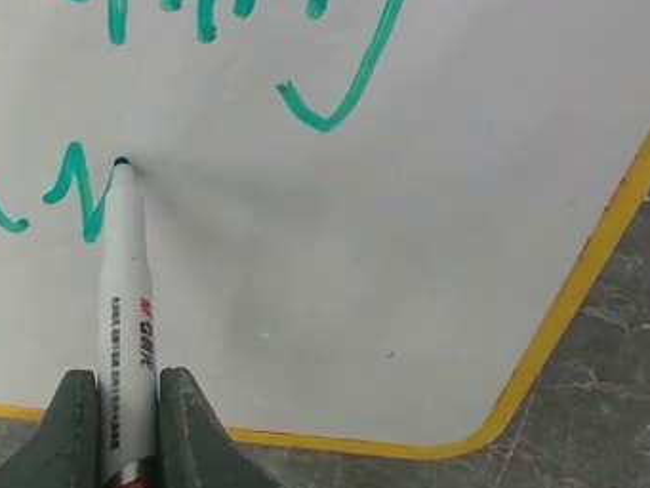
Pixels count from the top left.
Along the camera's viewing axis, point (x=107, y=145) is 16.8 centimetres out.
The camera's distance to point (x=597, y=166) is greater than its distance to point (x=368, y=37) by 2.4 centimetres.
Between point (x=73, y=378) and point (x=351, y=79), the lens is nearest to point (x=73, y=378).
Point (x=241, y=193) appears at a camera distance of 17.7 centimetres.
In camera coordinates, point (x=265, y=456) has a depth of 27.2 centimetres.
